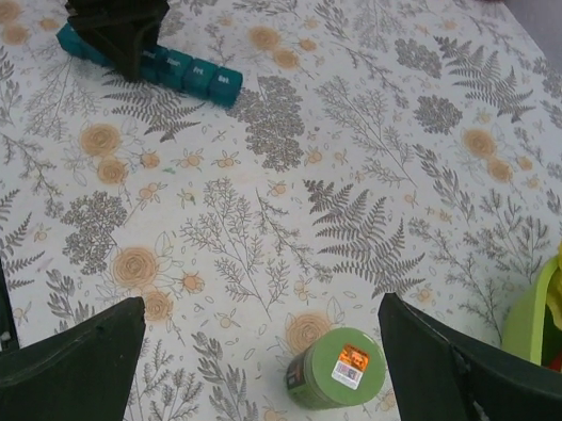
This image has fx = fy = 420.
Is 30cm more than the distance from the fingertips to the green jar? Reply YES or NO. YES
